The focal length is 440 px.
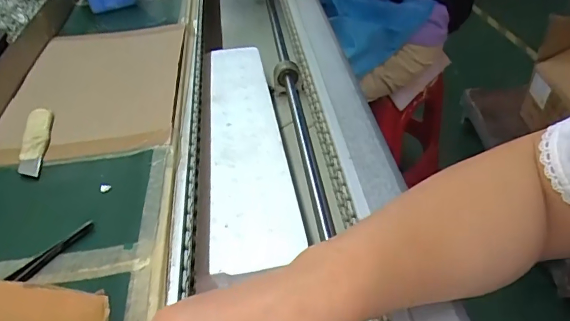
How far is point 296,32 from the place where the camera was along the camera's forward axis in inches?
25.17

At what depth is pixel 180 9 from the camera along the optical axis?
73.8 centimetres

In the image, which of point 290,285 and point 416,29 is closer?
point 290,285

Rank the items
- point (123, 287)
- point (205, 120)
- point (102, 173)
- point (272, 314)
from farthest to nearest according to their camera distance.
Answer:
point (205, 120) → point (102, 173) → point (123, 287) → point (272, 314)

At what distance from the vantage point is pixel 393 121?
1.15m

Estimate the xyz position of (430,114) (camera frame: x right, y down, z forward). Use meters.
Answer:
(0.453, -0.143, 1.372)

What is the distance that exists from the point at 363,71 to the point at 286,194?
54.3cm

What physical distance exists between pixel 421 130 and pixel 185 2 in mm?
937

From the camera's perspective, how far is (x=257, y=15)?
103.9 centimetres

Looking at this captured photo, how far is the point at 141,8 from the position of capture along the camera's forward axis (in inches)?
29.22

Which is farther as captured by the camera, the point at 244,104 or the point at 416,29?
the point at 416,29

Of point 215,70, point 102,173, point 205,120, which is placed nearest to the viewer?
point 102,173

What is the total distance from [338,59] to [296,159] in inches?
5.39

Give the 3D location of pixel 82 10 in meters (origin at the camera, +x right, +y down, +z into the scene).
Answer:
(-0.340, -0.252, 0.740)

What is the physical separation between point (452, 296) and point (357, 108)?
0.741 feet

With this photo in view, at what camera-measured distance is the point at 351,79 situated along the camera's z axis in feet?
1.64

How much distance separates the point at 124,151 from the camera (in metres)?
0.42

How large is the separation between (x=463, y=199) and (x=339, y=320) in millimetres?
129

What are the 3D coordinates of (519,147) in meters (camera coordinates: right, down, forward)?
(0.171, -0.010, 0.322)

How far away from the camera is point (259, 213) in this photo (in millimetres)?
439

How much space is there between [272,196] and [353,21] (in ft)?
1.79

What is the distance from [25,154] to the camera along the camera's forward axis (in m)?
0.42

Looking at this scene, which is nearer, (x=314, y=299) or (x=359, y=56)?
(x=314, y=299)
